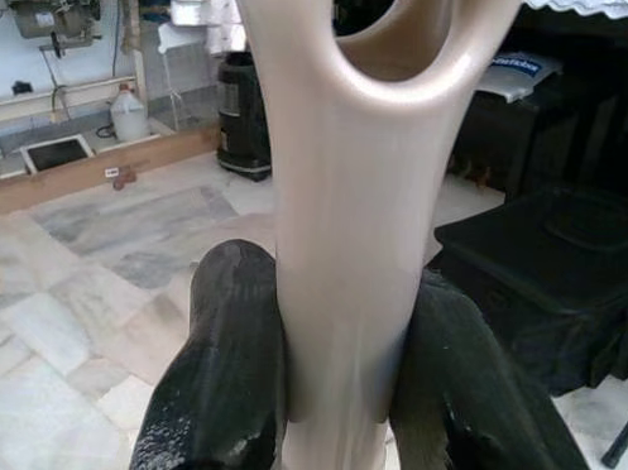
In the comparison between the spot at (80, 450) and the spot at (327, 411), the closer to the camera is the spot at (327, 411).
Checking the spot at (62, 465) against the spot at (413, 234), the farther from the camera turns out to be the spot at (62, 465).
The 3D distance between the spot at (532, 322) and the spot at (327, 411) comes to 96 cm.
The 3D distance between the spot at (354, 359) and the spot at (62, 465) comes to 101 cm.
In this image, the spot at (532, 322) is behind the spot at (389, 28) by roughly 87 cm.
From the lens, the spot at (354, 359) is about 7 cm away.
